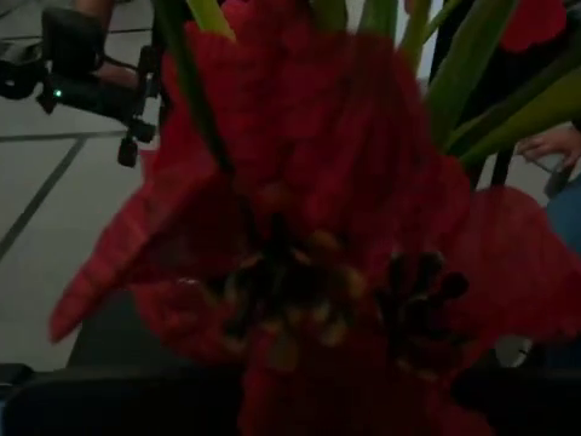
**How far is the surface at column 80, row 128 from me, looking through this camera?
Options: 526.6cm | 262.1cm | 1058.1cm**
262.1cm

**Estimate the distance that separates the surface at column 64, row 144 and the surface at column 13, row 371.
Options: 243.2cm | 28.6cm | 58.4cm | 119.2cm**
243.2cm

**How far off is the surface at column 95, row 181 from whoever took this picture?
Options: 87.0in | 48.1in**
87.0in

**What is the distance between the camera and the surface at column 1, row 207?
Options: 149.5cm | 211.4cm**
211.4cm

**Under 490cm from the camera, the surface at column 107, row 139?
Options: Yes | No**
Yes

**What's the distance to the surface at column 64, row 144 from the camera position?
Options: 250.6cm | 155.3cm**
250.6cm

